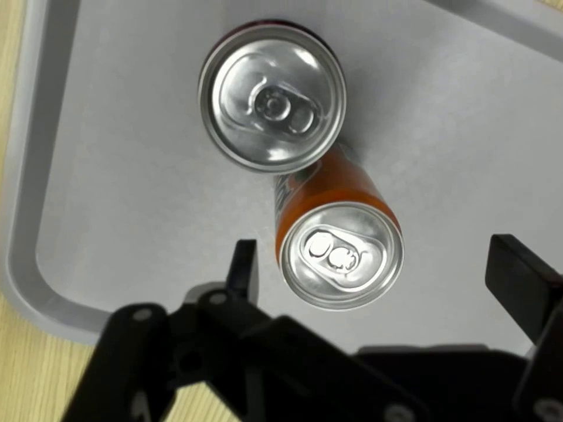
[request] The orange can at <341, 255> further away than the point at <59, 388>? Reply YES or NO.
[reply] NO
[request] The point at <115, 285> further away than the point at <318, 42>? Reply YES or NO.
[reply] YES
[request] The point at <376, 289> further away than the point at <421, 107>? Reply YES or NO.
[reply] NO
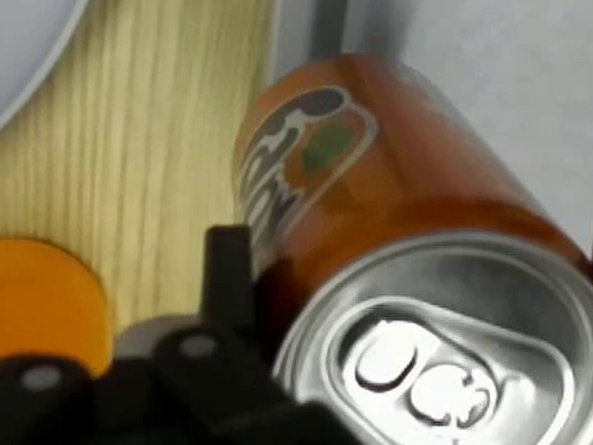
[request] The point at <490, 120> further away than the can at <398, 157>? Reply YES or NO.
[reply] YES
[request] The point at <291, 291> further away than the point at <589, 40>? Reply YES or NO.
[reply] NO
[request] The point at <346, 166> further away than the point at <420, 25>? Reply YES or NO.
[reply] NO
